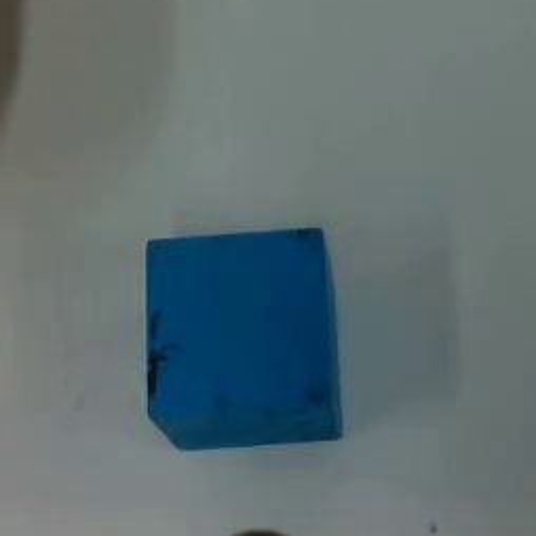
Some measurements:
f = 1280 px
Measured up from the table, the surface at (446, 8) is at zero millimetres.
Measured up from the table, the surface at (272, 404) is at forty-eight millimetres.
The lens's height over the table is three hundred seventy-six millimetres.
